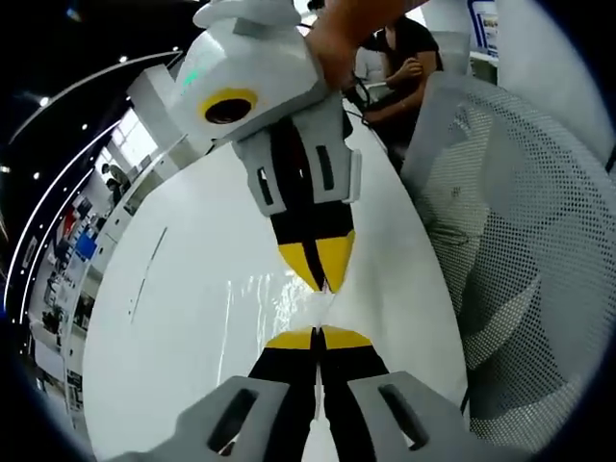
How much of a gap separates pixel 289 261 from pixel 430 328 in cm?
14.0

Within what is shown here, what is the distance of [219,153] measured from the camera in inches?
27.10

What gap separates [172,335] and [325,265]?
286 millimetres

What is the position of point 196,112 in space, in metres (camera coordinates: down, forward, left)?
(-0.053, 0.068, 0.052)

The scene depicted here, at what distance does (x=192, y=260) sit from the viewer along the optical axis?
32.7cm

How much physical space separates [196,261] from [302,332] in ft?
0.984

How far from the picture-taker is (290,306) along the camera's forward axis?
8.34 inches

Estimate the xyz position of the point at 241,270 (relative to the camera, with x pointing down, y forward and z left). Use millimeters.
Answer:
(55, 269, 101)

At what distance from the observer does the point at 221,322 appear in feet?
0.735

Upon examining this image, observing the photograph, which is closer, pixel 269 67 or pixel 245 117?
pixel 269 67

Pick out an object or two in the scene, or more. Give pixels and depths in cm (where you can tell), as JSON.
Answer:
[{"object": "white mesh chair", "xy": [520, 241]}, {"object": "clear resealable bag", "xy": [272, 300]}, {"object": "white table", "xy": [183, 289], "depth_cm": 28.8}]

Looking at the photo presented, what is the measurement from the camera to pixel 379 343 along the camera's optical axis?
15.8cm

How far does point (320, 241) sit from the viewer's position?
0.131 m

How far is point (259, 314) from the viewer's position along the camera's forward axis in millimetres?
217

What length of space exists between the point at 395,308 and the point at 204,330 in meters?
0.238

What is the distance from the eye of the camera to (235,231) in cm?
33.0

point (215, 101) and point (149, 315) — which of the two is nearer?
point (215, 101)

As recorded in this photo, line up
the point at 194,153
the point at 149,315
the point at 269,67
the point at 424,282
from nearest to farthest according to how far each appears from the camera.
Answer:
the point at 269,67
the point at 424,282
the point at 149,315
the point at 194,153
